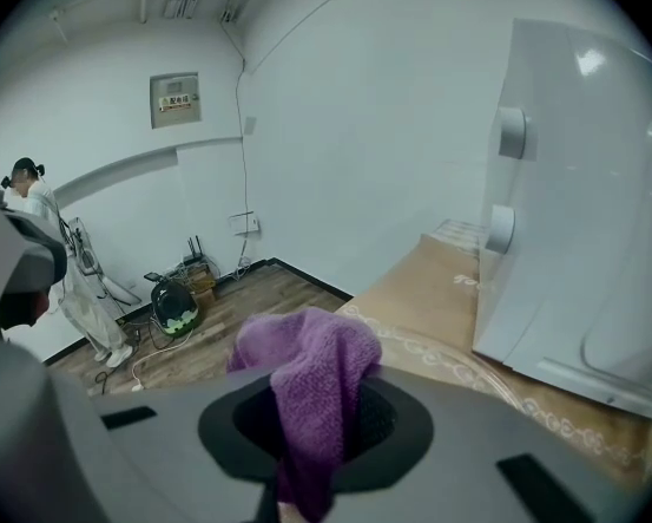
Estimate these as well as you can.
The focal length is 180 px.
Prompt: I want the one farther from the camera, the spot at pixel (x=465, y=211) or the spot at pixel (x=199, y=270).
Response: The spot at pixel (x=199, y=270) is the farther one.

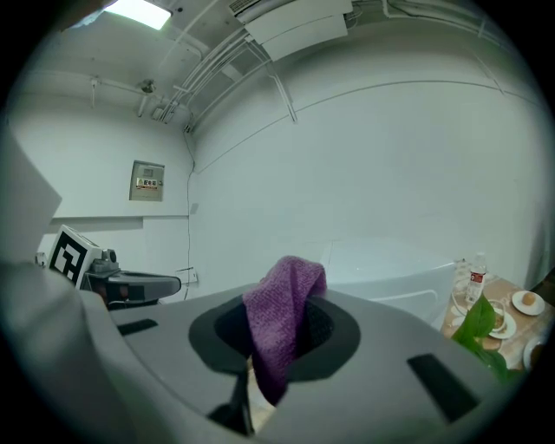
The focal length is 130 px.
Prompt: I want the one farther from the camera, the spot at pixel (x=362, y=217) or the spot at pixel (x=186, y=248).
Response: The spot at pixel (x=186, y=248) is the farther one.

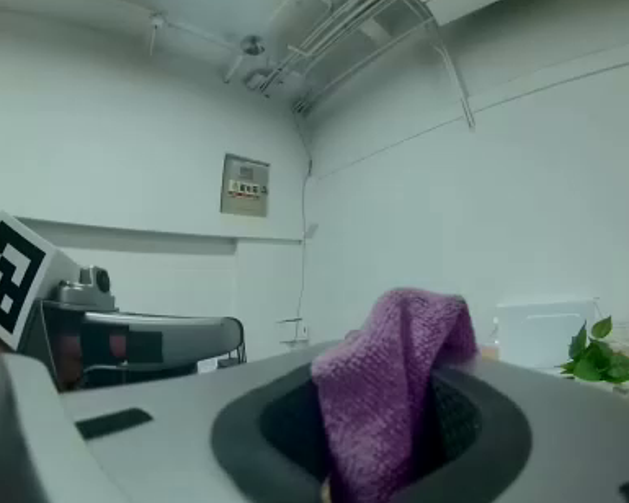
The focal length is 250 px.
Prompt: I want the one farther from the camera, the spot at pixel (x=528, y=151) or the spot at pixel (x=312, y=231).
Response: The spot at pixel (x=312, y=231) is the farther one.

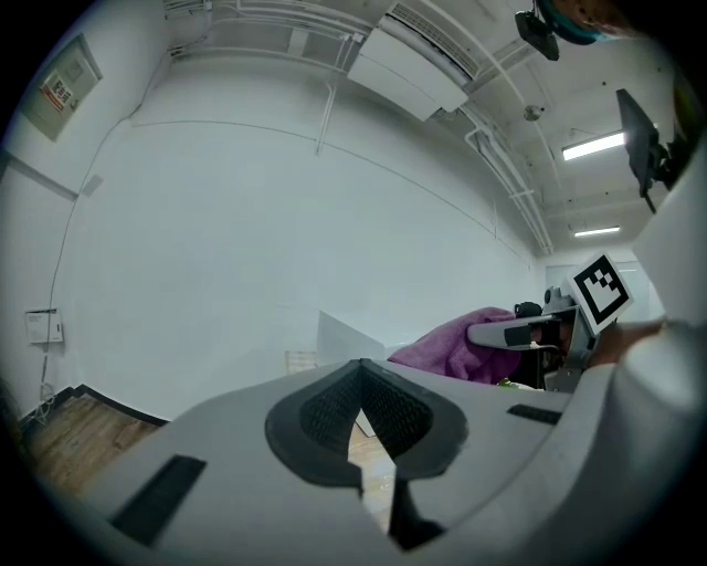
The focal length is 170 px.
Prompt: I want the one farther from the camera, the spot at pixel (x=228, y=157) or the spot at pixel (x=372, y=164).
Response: The spot at pixel (x=372, y=164) is the farther one.

